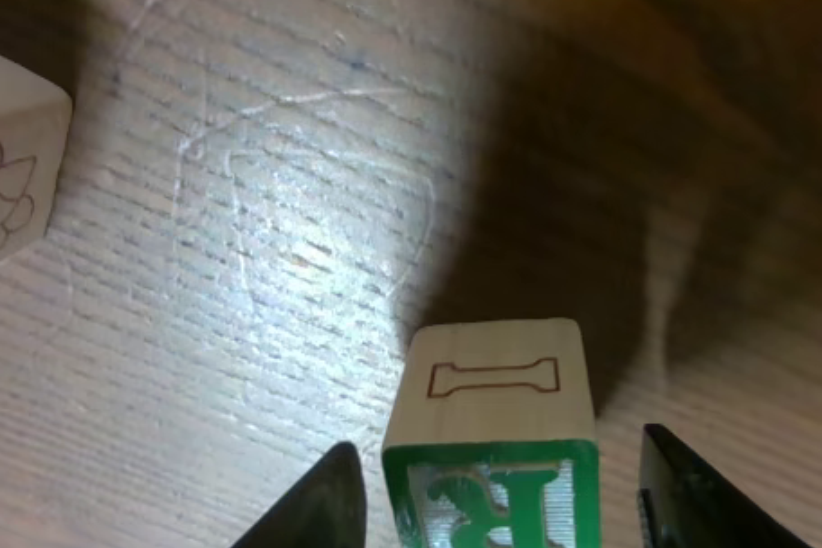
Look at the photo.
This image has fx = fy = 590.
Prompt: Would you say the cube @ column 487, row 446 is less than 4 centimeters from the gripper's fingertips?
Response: Yes

